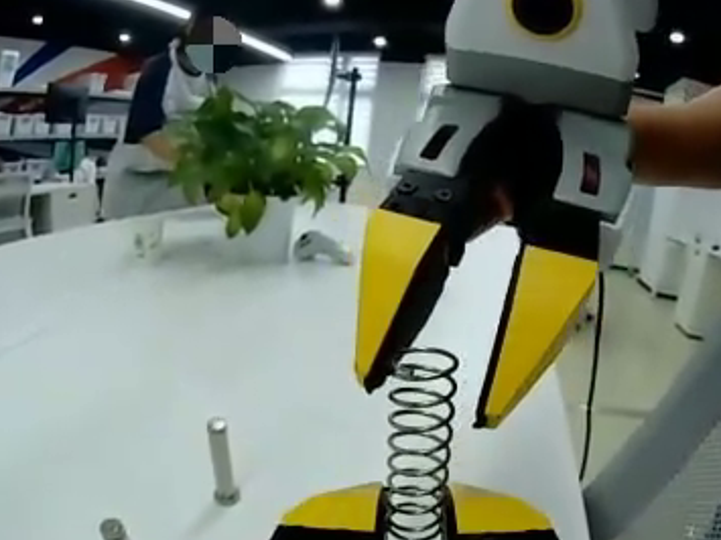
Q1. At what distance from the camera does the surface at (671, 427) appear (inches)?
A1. ~7.9 in

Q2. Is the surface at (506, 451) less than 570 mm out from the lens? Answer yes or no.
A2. yes

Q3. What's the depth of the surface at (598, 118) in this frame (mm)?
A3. ~149 mm

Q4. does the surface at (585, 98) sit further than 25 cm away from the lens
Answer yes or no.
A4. no

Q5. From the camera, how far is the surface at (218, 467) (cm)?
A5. ~22.4 cm

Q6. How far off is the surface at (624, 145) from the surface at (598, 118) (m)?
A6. ~0.016 m

